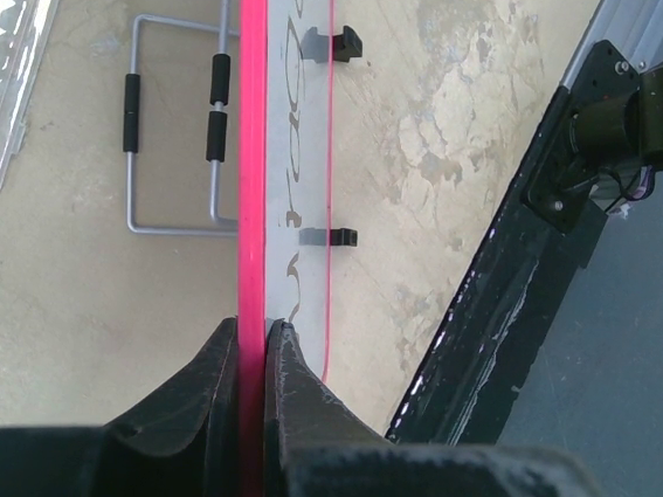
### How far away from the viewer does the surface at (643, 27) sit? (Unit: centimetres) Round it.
58 cm.

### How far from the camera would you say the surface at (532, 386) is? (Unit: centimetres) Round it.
52 cm.

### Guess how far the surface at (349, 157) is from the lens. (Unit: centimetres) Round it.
42 cm.

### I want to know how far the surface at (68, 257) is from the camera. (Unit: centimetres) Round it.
32 cm.

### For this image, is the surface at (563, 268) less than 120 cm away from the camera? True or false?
True.

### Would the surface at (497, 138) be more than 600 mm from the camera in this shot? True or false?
False.

